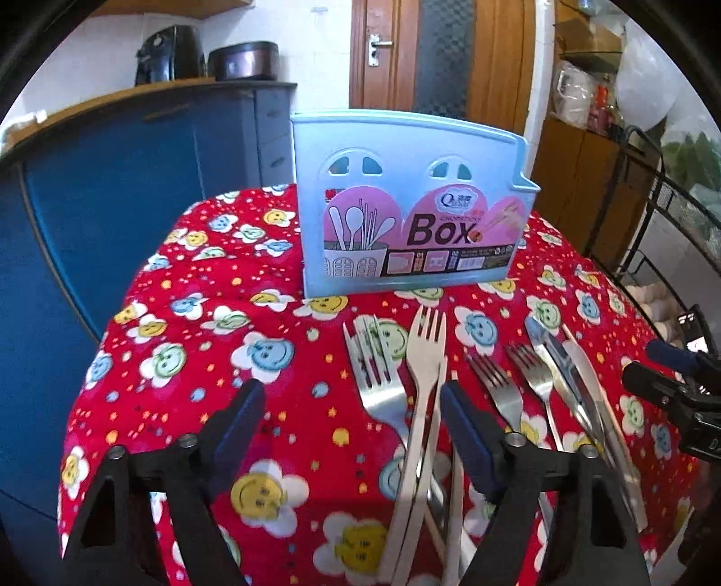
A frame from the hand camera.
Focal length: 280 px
**Question:** What's the distance to the surface at x=296, y=393 from the camera position, in inches? Format: JSON
**Answer:** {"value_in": 6.0}

**Question:** What distance separates the surface at x=266, y=318 from the camera, in inches? Format: JSON
**Answer:** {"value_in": 7.9}

**Question:** How far into the scene is the surface at x=458, y=144, counting from the camera, in inches? Format: JSON
**Answer:** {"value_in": 5.5}

**Question:** Report the depth value at the surface at x=549, y=384. (Unit: inches) Format: JSON
**Answer:** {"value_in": 5.8}

